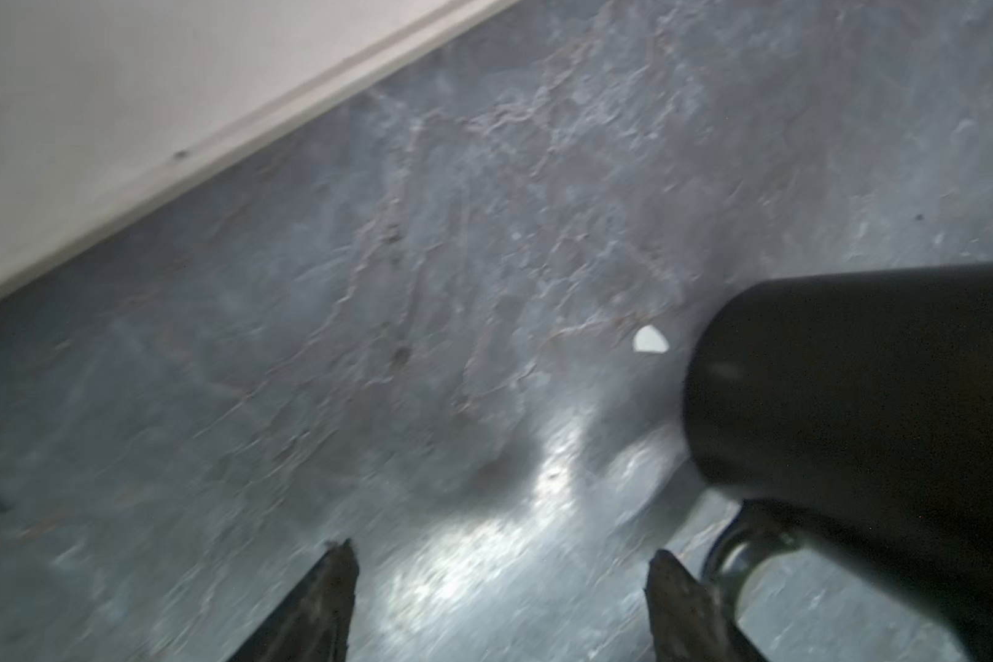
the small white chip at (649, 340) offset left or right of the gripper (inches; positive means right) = 2.0
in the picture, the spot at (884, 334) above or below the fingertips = above
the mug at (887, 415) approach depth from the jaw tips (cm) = 0.7
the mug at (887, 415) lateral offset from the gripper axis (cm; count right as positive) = 8.2
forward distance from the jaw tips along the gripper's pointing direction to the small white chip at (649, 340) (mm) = 62
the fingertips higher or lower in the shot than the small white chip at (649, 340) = lower
